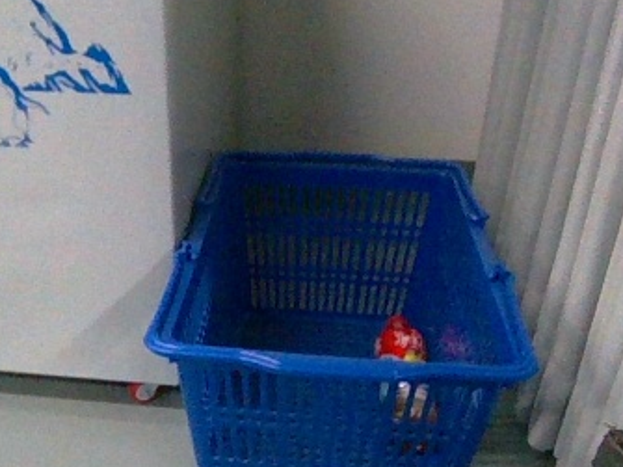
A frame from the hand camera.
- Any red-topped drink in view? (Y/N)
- Y
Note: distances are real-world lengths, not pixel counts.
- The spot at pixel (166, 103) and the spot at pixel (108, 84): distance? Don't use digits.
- fifty-seven millimetres
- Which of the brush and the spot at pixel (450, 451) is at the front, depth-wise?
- not in frame
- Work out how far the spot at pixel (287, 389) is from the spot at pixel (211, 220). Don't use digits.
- two hundred thirty-five millimetres
